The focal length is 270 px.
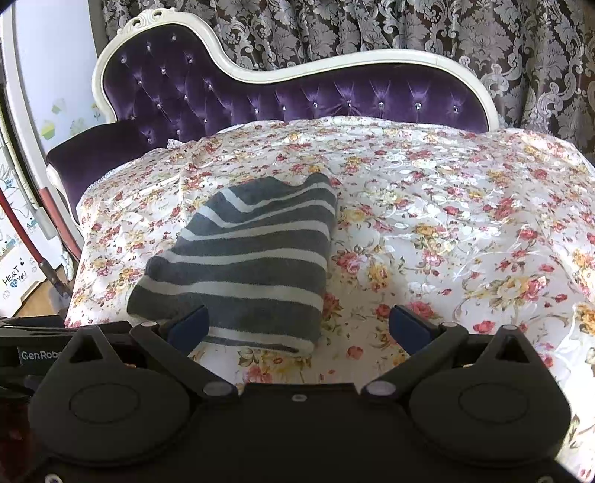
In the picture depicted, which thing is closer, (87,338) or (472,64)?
(87,338)

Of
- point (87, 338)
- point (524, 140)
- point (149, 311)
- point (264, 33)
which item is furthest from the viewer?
point (264, 33)

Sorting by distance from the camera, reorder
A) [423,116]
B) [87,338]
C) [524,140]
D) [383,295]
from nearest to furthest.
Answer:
[87,338], [383,295], [524,140], [423,116]

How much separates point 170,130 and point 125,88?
0.805 feet

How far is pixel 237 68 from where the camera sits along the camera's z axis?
29.25 inches

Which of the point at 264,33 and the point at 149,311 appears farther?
the point at 264,33

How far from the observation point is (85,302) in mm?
290

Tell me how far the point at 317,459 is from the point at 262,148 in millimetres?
597

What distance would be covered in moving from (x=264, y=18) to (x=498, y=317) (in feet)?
3.055

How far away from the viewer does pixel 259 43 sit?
70.8cm

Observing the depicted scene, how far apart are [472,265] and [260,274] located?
19.7 centimetres

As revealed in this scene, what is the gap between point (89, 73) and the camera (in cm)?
67.0

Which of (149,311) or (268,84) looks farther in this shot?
(268,84)

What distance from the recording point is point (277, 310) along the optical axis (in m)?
0.199

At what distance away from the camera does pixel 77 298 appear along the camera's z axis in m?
0.303

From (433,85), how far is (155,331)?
73.7cm

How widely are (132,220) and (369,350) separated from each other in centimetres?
45.2

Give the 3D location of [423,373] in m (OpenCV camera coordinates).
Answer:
(0.031, 0.033, 0.060)

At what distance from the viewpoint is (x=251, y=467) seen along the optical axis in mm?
35

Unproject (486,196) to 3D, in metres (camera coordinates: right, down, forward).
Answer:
(0.257, -0.063, 0.319)

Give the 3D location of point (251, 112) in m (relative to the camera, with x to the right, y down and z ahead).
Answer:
(-0.151, -0.401, 0.781)

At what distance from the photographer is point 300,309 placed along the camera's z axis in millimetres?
200

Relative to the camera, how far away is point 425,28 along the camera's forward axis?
0.495 meters
